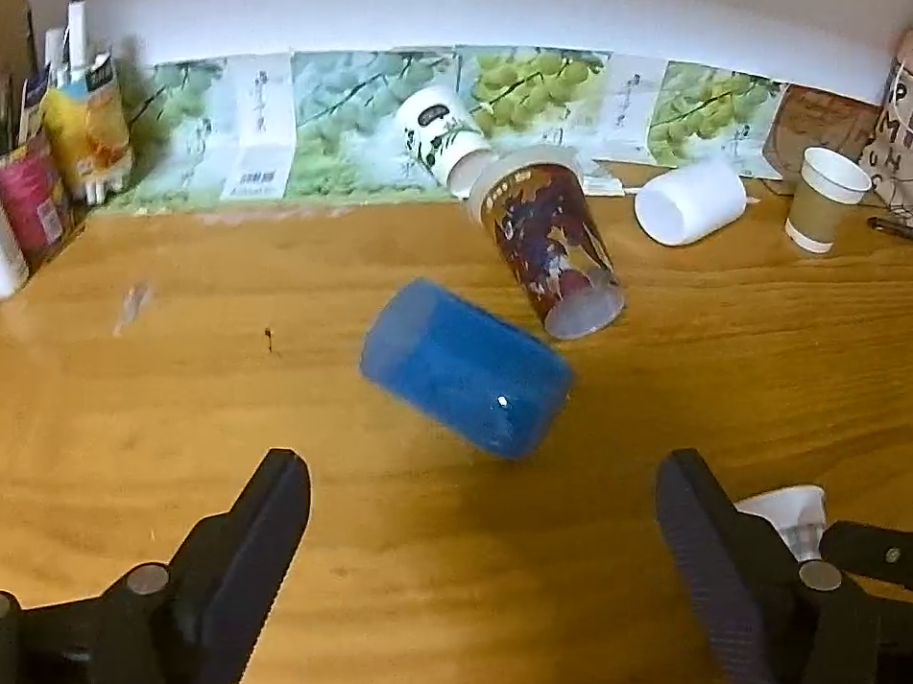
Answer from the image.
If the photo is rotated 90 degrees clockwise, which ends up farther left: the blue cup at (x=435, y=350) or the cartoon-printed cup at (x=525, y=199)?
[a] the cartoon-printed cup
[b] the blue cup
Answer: [b] the blue cup
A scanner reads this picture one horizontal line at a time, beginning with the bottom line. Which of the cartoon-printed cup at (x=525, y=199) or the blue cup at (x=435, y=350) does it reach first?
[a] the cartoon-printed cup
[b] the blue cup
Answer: [b] the blue cup
